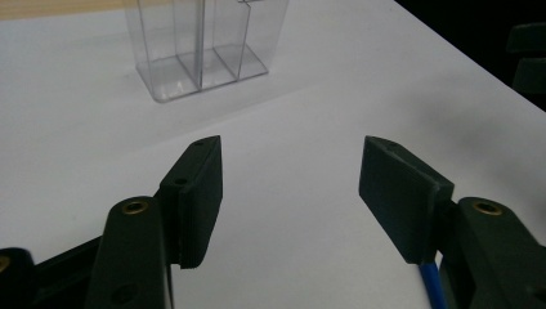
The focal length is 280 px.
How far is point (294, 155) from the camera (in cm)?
25.5
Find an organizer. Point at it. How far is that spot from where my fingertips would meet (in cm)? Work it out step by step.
Where the fingertips would meet: pixel (298, 159), depth ≈ 11.2 cm
Organizer: pixel (204, 41), depth ≈ 22.8 cm
Ahead = object depth − fingertip depth = 22.8 − 11.2 = 11.6 cm
Right of the fingertips ≈ -6.6 cm
Down from the fingertips ≈ -9.4 cm
Distance = √(ahead² + right² + down²) = √(11.6² + (-6.6)² + (-9.4)²) = 16.3 cm
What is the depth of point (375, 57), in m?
0.380
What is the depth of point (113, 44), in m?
0.284
